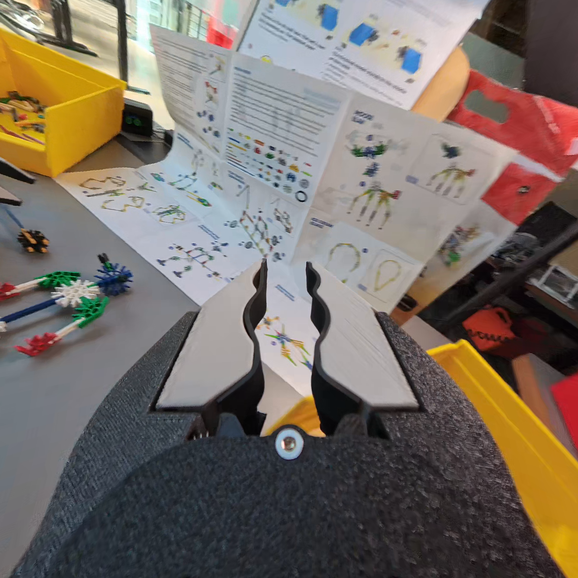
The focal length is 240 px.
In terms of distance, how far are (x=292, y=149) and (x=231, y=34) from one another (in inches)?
202.66

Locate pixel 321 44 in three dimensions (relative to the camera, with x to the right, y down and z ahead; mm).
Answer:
(46, -348, 345)

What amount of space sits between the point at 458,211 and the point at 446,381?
0.29 m

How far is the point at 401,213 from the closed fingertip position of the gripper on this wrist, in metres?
0.24

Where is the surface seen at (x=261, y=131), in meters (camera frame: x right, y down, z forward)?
(-0.041, -0.237, 0.365)

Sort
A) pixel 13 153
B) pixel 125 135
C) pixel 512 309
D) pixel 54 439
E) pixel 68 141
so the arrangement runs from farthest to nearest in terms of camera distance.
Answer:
pixel 512 309 → pixel 125 135 → pixel 68 141 → pixel 13 153 → pixel 54 439

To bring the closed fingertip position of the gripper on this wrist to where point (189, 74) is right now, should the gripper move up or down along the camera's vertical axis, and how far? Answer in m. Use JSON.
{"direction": "up", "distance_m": 0.332}

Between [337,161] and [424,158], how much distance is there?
10.6 centimetres

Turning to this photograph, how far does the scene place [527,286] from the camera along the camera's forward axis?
4.182 feet

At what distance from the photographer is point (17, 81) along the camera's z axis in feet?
1.61

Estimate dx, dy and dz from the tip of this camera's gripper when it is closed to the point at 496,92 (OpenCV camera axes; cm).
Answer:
(23.8, -21.0, 12.5)

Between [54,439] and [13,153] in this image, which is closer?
[54,439]

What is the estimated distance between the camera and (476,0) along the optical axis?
0.972ft

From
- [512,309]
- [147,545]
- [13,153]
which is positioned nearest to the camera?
[147,545]

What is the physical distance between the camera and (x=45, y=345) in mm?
218

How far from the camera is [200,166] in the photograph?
1.607ft

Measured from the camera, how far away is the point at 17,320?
0.23 metres

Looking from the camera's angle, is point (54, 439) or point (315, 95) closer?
point (54, 439)

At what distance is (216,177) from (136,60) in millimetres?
4840

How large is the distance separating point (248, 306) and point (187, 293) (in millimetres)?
265

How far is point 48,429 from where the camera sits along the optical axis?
0.19 meters

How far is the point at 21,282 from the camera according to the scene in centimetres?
25.9

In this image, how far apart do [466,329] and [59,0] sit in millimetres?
5044

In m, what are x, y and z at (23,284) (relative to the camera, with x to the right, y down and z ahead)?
(-0.272, -0.004, 0.249)

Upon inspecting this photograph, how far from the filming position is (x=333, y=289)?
0.11m

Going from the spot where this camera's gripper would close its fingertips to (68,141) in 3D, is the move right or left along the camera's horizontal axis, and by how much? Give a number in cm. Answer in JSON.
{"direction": "left", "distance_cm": 34.9}

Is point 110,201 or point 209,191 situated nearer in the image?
point 110,201
